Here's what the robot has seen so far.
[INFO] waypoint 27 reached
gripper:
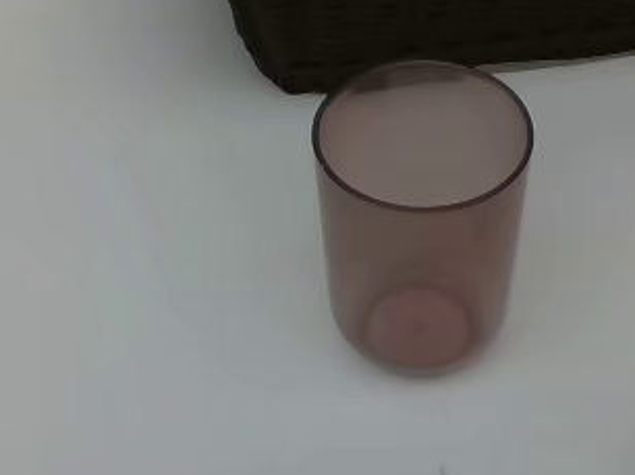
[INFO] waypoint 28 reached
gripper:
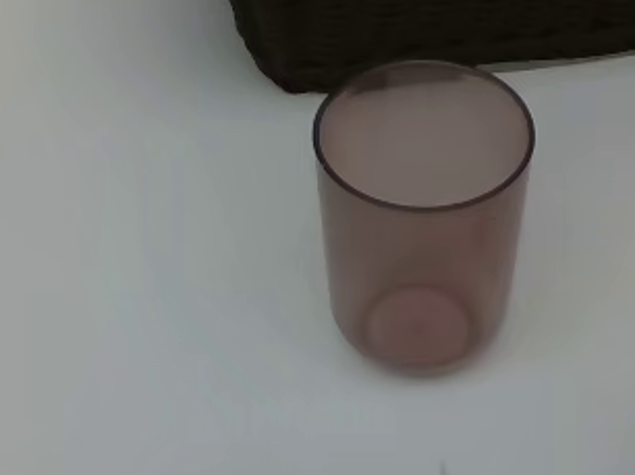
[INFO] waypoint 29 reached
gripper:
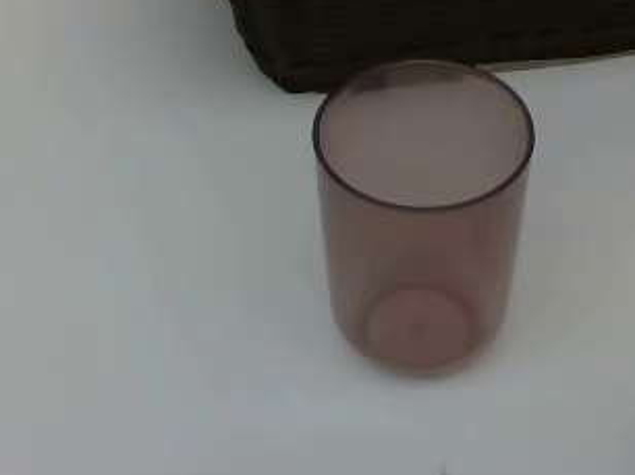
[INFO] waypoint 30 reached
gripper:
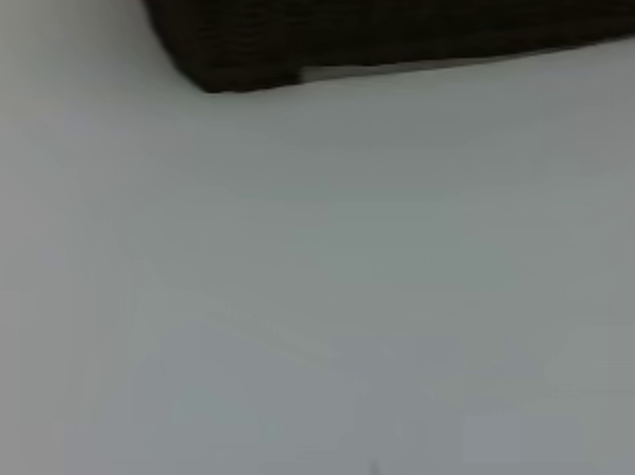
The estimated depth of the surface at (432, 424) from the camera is 0.443 meters.
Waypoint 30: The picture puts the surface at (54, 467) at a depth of 0.432 meters.
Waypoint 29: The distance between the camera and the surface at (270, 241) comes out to 0.502 meters.
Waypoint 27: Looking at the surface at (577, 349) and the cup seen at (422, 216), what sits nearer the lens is the cup seen at (422, 216).
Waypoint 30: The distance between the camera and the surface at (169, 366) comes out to 0.460 meters.
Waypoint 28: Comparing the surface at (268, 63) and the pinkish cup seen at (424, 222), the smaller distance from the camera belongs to the pinkish cup seen at (424, 222).
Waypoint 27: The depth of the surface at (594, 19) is 0.541 meters.
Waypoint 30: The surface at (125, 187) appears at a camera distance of 0.518 meters.
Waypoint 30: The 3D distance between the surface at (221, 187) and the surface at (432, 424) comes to 0.140 meters.
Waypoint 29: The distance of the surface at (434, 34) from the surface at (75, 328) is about 0.193 meters.
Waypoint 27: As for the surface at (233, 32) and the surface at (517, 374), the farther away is the surface at (233, 32).
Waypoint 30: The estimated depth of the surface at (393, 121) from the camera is 0.544 meters.
